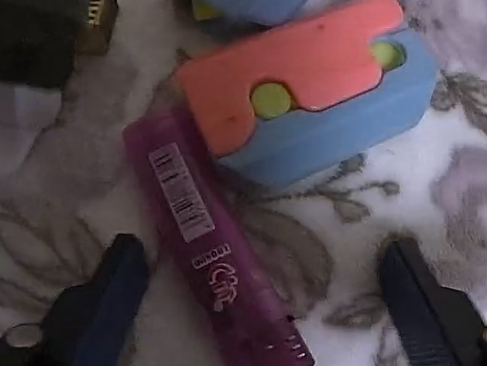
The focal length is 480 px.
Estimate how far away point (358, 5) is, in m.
0.136
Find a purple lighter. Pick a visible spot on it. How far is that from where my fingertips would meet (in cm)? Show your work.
Where the fingertips would meet: pixel (262, 249), depth ≈ 12.9 cm
Purple lighter: pixel (260, 346), depth ≈ 10.2 cm
Ahead = object depth - fingertip depth = 10.2 - 12.9 = -2.7 cm
Right of the fingertips ≈ -0.1 cm
Down from the fingertips ≈ 1.7 cm
Straight-line distance = √(ahead² + right² + down²) = √((-2.7)² + (-0.1)² + 1.7²) = 3.2 cm
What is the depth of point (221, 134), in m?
0.118
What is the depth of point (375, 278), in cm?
11.9
